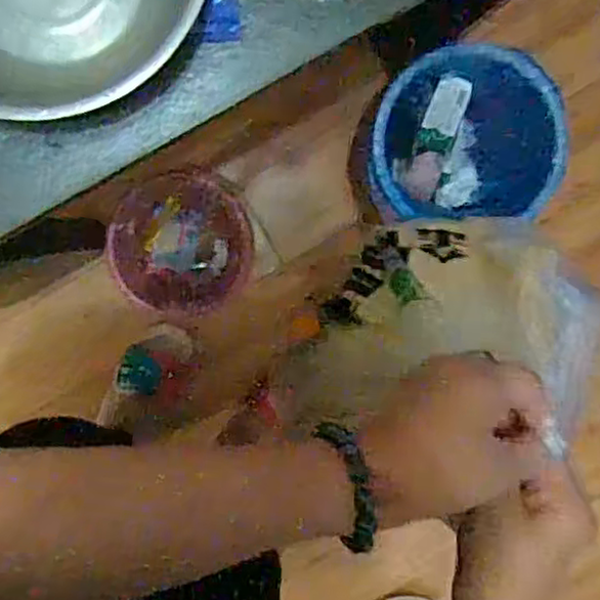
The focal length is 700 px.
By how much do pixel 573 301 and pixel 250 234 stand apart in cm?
72.6

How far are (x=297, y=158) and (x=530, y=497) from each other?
86.3 cm

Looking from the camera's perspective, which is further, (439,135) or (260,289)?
(260,289)

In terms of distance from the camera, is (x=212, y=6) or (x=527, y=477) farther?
(x=212, y=6)

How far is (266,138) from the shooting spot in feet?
3.836

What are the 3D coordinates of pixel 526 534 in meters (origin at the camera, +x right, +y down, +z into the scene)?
(0.124, 0.129, 0.402)

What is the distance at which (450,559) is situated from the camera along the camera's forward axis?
1.360 ft

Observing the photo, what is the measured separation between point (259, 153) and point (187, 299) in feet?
0.912

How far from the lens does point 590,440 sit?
5.250 ft

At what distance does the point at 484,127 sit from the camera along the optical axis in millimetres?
1140

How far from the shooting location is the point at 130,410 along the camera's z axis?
117.9cm

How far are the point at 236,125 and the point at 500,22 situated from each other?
607mm

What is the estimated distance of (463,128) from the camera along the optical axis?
115.9cm

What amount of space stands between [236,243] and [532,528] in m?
0.861

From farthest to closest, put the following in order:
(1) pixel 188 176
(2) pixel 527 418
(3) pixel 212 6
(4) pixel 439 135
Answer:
(1) pixel 188 176 > (4) pixel 439 135 > (3) pixel 212 6 > (2) pixel 527 418

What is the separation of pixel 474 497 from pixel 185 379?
2.812 feet

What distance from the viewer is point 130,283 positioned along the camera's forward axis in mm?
1163

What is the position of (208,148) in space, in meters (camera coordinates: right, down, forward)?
(-0.155, -0.254, 1.157)

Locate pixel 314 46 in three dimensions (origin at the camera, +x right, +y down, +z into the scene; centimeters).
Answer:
(0.9, -17.2, 47.1)

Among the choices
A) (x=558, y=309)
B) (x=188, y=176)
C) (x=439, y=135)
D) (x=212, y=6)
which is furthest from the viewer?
(x=188, y=176)

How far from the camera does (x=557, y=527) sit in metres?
0.400

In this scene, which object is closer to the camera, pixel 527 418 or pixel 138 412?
pixel 527 418

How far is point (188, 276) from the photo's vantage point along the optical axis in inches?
46.93
